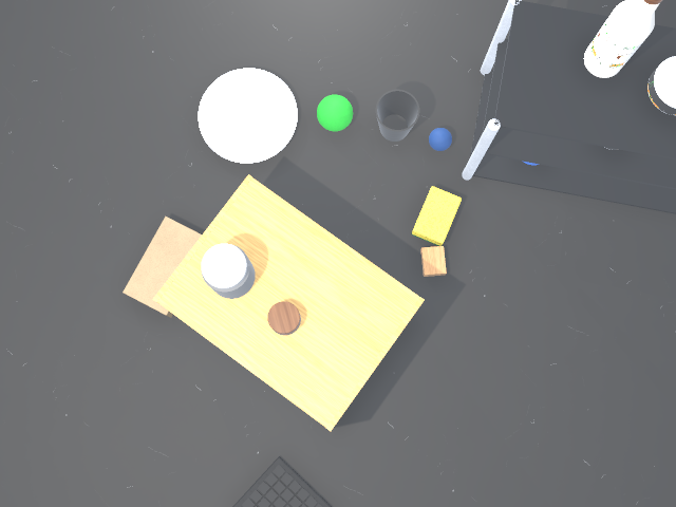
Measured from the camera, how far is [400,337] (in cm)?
154.7

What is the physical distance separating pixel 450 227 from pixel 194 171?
1.580 feet

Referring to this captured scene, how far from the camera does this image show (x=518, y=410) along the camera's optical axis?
1.524 meters

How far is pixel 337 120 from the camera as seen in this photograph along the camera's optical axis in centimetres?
155.8

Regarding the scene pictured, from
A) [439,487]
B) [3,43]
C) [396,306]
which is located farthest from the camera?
[3,43]

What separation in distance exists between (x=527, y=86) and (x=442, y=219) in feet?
1.029

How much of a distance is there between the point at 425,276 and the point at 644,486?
0.523 meters

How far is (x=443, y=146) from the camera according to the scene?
1573mm

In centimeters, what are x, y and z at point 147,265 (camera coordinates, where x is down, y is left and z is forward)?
(2.1, 33.6, 152.5)

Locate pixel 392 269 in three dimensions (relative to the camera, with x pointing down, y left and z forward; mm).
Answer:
(30, -98, 1568)

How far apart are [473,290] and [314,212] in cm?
32.2

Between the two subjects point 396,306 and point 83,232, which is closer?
point 396,306

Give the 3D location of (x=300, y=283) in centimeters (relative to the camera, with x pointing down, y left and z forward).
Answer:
(4.7, 5.8, 134.9)

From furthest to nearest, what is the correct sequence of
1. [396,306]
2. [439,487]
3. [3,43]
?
[3,43], [439,487], [396,306]

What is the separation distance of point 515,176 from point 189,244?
60.5 cm

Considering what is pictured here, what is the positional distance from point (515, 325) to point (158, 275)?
640mm

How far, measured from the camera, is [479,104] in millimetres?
1623

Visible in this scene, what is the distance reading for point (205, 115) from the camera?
1.602 meters

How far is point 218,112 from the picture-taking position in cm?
161.5

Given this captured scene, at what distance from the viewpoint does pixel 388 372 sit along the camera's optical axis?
1536 mm

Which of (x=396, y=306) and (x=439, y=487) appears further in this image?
(x=439, y=487)

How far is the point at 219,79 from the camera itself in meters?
1.608
